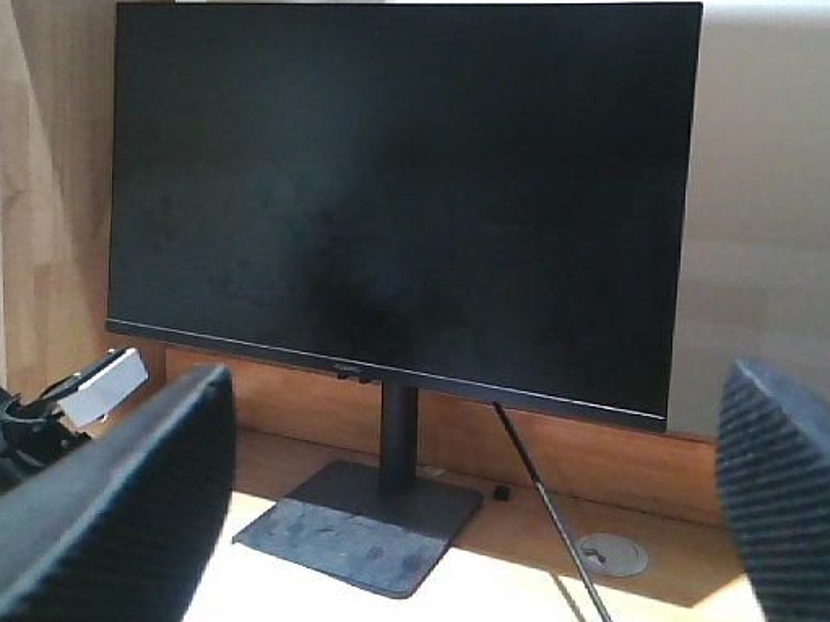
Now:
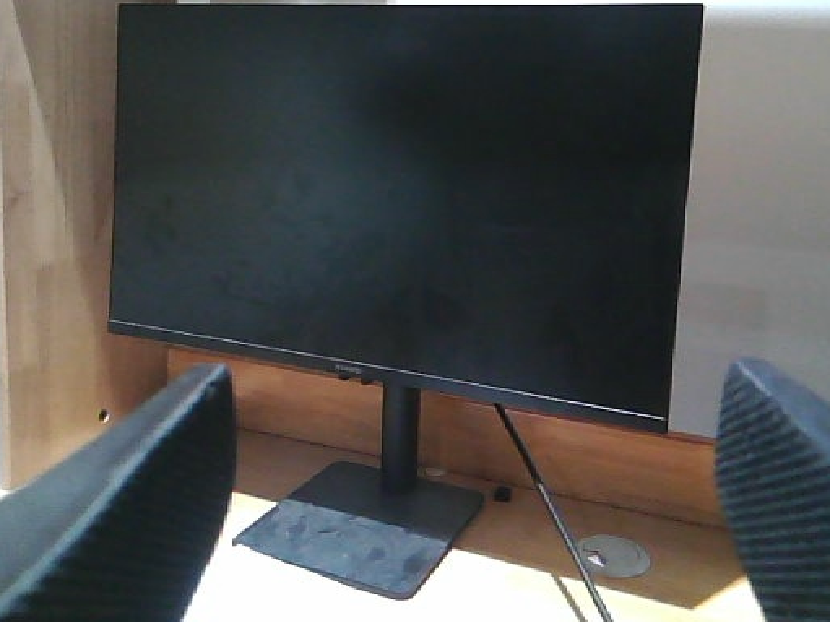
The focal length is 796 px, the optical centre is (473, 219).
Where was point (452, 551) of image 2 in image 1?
[451, 550]
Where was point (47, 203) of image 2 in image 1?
[45, 202]
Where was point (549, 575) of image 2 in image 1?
[548, 575]
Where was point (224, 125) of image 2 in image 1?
[223, 124]
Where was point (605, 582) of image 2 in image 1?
[604, 581]
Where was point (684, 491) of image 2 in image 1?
[683, 490]
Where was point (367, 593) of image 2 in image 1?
[366, 592]
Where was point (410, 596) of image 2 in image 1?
[408, 595]
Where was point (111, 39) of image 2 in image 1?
[109, 38]
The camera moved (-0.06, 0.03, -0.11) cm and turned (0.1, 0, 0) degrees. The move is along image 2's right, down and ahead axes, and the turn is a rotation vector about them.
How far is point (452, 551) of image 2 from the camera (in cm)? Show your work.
In image 1: (451, 550)
Lens distortion: small
With the camera's turn undone = (451, 550) rotated by (-0.1, 0, 0) degrees = (451, 552)
Shift in x = 451 - 452 = -1 px, too small to triangulate
Depth by eye ≈ 72.4 cm
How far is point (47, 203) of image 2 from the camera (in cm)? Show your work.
In image 1: (45, 202)
Lens distortion: small
With the camera's turn undone = (45, 202) rotated by (-0.1, 0, 0) degrees = (45, 203)
Shift in x = 45 - 47 = -2 px, too small to triangulate
Depth by eye ≈ 80.1 cm
